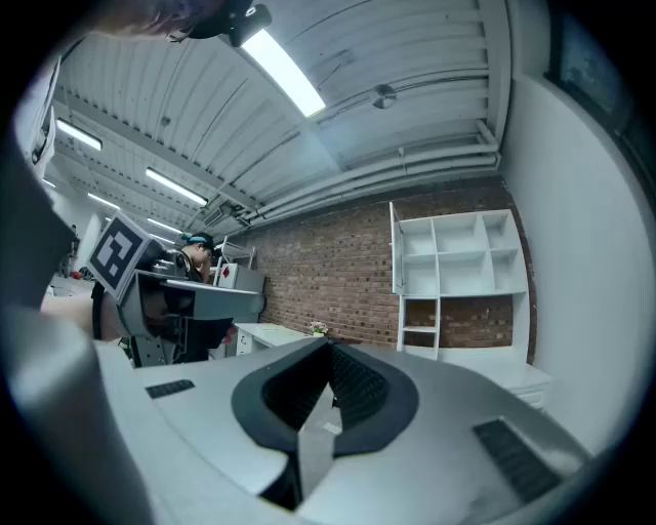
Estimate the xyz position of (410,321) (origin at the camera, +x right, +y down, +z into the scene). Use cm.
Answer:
(75.7, 57.3, 127.9)

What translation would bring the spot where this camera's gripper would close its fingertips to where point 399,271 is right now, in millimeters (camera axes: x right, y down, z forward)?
(514, 30, 947)

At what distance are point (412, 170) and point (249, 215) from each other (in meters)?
2.687

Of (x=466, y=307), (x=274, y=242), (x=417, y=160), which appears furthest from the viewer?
(x=274, y=242)

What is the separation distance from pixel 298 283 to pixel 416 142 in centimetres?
231.5

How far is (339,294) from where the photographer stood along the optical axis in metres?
1.745

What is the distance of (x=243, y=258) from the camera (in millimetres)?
3158

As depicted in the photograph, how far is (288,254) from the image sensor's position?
7.821 feet

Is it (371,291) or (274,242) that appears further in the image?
(274,242)

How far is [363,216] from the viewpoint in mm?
1867

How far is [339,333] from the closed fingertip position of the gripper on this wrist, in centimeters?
169.0

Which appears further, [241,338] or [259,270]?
[259,270]

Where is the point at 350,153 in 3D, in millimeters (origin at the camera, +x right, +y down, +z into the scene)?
(264, -1324, 1690)

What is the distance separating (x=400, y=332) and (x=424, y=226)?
0.945 metres

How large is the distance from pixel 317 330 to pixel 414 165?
2.048m

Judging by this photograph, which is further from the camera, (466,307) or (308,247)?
(308,247)

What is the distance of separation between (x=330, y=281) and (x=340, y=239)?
0.548m

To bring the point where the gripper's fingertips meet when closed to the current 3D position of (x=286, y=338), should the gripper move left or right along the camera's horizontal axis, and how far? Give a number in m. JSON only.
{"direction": "left", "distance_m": 0.428}

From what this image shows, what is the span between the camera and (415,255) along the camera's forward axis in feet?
3.730

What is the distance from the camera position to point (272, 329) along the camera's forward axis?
5.700 ft

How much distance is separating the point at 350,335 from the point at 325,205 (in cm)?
181.8

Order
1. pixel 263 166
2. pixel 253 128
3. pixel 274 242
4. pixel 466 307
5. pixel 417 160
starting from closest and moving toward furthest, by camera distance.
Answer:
pixel 466 307 < pixel 417 160 < pixel 253 128 < pixel 263 166 < pixel 274 242

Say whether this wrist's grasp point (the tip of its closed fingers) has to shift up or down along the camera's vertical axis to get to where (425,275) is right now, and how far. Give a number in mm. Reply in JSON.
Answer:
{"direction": "down", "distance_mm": 89}

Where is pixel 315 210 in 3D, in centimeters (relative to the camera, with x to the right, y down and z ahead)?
(-21.4, -77.1, 235.8)

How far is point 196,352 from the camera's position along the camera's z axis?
0.422 ft

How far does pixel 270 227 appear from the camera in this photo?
2.911 metres

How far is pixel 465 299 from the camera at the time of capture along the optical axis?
1.072 meters
